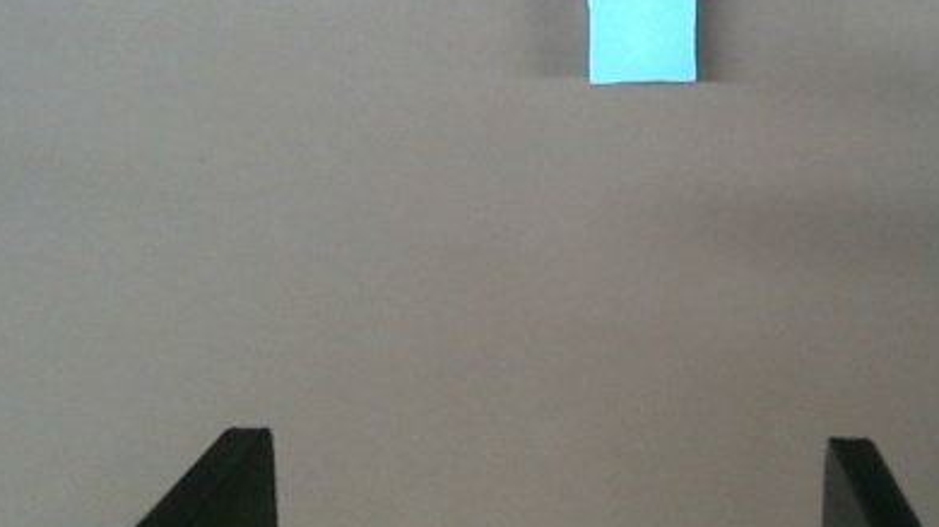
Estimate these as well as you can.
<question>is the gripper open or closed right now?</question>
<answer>open, fingers wide apart</answer>
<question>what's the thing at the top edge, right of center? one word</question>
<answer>block</answer>
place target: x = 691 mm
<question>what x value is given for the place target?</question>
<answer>691 mm</answer>
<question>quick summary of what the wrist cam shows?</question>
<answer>A mostly bare grey-brown surface with a light blue block cut off by the top edge and two dark gripper fingers at the bottom corners.</answer>
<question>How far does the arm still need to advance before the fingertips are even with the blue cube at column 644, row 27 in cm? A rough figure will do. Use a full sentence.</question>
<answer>Looking down the gripper's axis, the fingertips are behind the blue cube at column 644, row 27 by 37 cm.</answer>
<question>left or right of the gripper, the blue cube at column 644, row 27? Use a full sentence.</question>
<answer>For alignment with the blue cube at column 644, row 27, the direction of travel is right.</answer>
